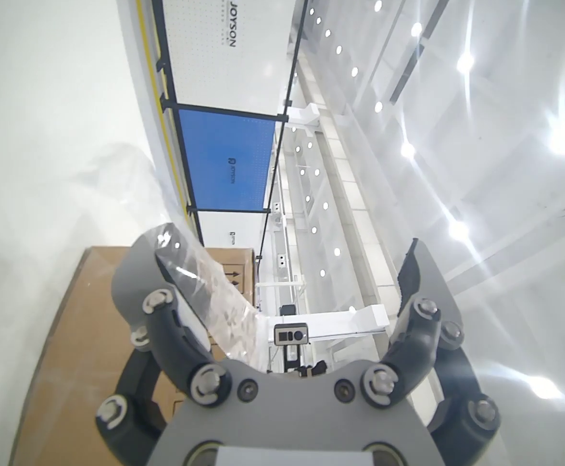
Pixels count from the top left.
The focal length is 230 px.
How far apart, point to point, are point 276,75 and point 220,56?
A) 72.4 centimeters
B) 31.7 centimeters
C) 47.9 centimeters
C

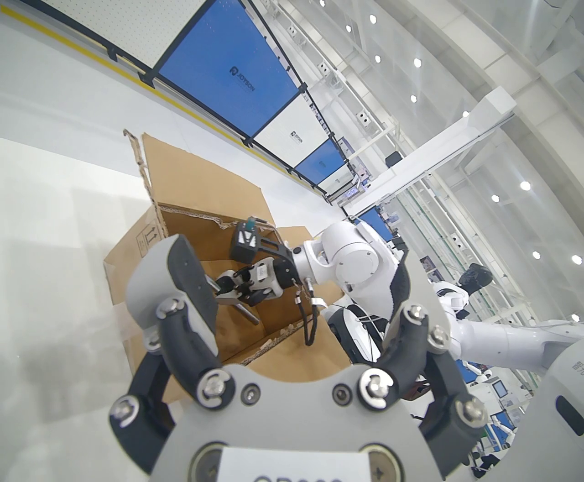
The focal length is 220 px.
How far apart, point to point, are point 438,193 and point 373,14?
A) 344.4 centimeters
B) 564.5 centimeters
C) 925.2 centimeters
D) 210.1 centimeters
B

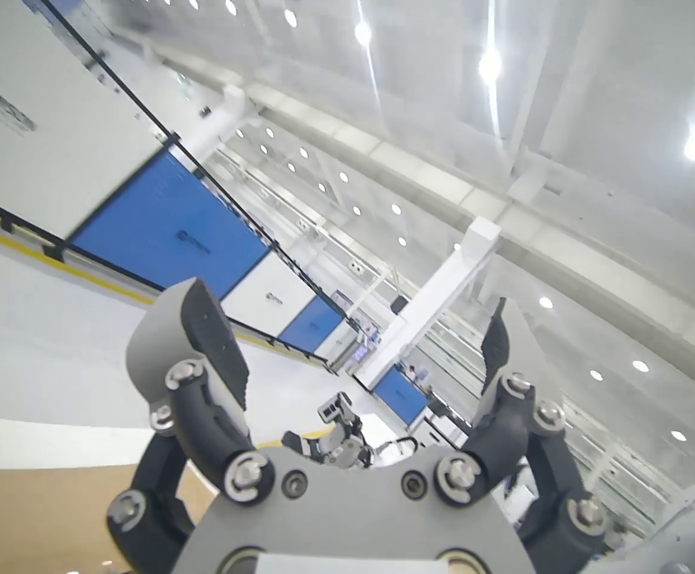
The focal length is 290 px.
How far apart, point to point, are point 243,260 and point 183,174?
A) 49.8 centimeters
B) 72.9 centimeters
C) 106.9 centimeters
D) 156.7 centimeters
C

